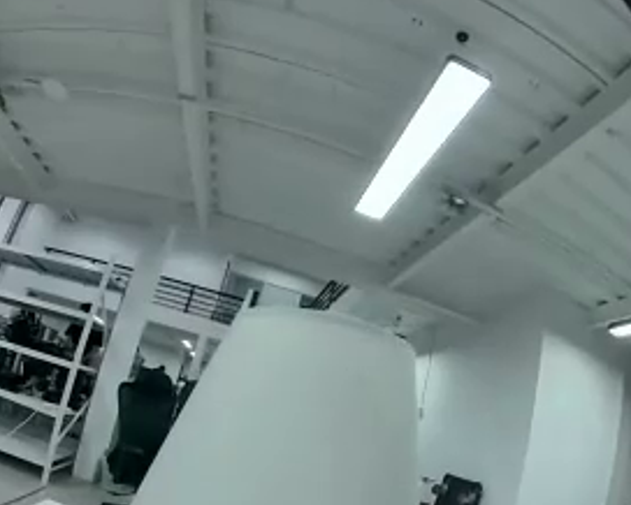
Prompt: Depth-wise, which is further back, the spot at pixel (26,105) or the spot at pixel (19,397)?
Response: The spot at pixel (26,105) is further away.

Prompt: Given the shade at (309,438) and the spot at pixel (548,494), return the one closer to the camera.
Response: The shade at (309,438) is closer.

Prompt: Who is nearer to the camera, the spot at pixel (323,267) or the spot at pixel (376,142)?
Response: That's the spot at pixel (376,142).

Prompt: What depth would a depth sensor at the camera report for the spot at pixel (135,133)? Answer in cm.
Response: 278 cm, roughly.

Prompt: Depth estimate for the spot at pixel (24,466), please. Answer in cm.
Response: Roughly 194 cm.

